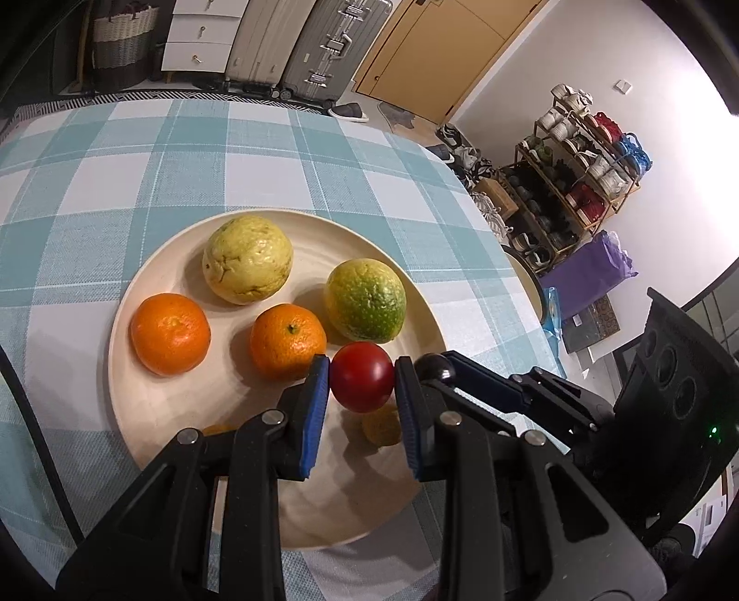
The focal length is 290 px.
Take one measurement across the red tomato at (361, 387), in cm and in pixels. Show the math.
Actual size ≈ 3.2 cm
Endpoints: (361, 341), (361, 413)
Size in pixels = 413 − 341 = 72 px
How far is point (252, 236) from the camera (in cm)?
13.0
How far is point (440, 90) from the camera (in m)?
1.812
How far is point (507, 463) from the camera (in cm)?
6.3
